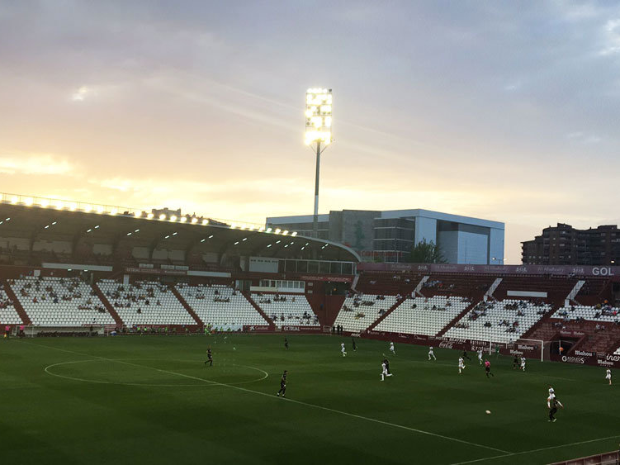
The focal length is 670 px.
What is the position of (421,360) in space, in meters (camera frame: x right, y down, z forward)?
(9.55, 11.01, 58.35)

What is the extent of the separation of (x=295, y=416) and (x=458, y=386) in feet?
51.4

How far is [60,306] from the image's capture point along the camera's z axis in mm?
70969

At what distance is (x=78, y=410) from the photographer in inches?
1143

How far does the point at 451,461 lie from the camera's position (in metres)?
23.8

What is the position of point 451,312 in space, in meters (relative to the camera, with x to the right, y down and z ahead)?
(16.54, 9.41, 79.89)

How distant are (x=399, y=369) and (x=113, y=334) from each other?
3304 cm

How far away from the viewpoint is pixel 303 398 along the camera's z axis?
35278 mm

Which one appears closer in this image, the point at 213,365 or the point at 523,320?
the point at 213,365

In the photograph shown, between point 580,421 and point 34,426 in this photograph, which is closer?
point 34,426

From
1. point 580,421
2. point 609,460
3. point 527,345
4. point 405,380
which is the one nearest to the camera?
point 609,460

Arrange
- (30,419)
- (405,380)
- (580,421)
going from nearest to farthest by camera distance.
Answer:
(30,419)
(580,421)
(405,380)

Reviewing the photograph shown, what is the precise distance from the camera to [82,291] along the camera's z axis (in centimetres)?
7588

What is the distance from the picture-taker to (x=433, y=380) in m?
45.2

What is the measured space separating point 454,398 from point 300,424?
490 inches

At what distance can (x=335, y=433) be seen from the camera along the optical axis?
2731 cm

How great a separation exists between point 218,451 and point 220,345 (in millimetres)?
40894

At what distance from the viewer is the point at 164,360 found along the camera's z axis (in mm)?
49201

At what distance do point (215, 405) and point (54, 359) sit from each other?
772 inches

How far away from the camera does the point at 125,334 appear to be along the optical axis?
70526 millimetres

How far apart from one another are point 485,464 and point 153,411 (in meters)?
14.4

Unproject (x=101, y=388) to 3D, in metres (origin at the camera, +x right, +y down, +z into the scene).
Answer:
(-11.08, 8.28, 35.13)

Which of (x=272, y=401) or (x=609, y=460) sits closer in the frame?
(x=609, y=460)
